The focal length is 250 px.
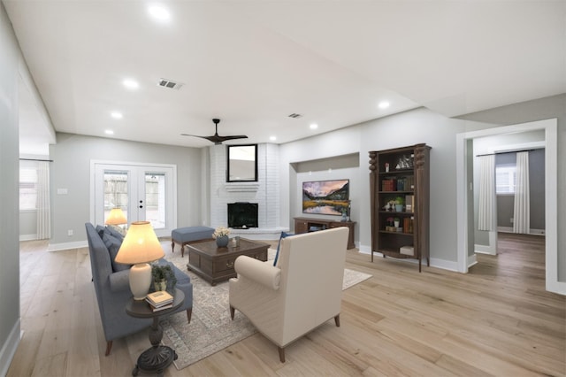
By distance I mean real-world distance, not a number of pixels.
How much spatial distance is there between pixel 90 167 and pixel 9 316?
17.5 feet

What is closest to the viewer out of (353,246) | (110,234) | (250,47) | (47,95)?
(250,47)

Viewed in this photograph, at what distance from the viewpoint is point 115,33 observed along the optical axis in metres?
2.29

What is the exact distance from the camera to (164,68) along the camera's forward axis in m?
2.95

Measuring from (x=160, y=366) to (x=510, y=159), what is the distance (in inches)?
382

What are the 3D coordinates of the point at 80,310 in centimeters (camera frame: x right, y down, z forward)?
(-228, 137, 285)

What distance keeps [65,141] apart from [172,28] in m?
5.75

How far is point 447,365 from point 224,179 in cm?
643

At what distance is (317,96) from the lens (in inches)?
151

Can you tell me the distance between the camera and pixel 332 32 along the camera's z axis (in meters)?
1.99

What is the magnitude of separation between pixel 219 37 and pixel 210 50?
257 millimetres

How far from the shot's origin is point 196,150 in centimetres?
820

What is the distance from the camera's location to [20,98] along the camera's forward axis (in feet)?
10.3

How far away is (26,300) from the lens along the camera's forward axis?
3084 mm

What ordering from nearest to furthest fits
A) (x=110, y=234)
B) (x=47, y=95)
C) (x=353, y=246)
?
(x=110, y=234) → (x=47, y=95) → (x=353, y=246)

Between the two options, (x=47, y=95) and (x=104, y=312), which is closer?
(x=104, y=312)

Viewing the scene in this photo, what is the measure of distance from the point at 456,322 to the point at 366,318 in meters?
0.88

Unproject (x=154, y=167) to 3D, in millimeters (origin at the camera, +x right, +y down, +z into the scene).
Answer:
(-3738, -604, 7344)

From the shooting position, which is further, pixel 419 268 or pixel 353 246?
pixel 353 246

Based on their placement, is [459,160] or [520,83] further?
[459,160]

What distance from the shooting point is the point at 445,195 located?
4.16 meters

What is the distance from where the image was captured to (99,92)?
12.0 ft

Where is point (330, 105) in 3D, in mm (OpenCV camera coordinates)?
(798, -1395, 4266)
